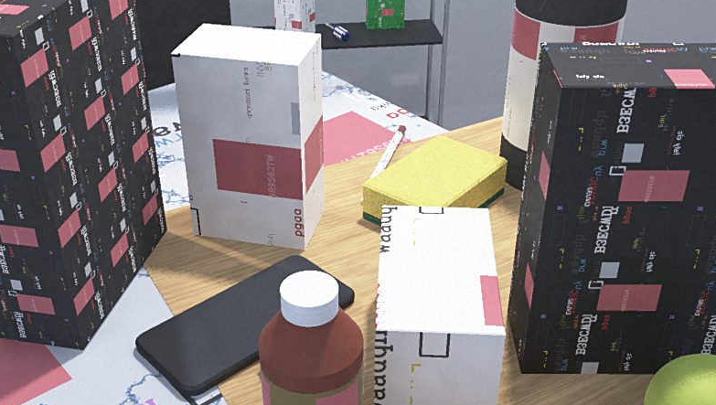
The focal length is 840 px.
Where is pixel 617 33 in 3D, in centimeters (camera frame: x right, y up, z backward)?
(20.6, 13.4, -66.7)

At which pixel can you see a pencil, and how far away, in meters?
[389,152], 0.783 meters

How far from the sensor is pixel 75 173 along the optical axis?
52.8 cm

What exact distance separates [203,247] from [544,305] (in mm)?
281

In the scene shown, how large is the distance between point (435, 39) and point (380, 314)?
1.57 meters

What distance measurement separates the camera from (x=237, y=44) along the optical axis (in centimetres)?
60.9

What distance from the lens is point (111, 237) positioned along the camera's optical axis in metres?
0.59

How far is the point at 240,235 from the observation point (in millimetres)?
669

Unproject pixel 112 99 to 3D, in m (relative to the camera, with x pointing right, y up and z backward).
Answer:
(-0.165, 0.070, -0.567)

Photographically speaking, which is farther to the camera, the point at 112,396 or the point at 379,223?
the point at 379,223

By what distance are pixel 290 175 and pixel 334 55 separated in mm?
2022

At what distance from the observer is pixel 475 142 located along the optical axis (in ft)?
2.68

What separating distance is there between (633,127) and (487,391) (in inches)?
6.75

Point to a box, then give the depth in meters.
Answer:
(437, 315), 0.481 meters

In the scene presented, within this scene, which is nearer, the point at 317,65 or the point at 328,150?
the point at 317,65

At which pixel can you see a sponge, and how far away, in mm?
(437, 179), 688 mm

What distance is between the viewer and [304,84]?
60.0 cm

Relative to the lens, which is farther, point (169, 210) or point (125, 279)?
point (169, 210)

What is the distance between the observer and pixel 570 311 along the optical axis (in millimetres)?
518

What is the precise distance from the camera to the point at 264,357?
44.1 cm
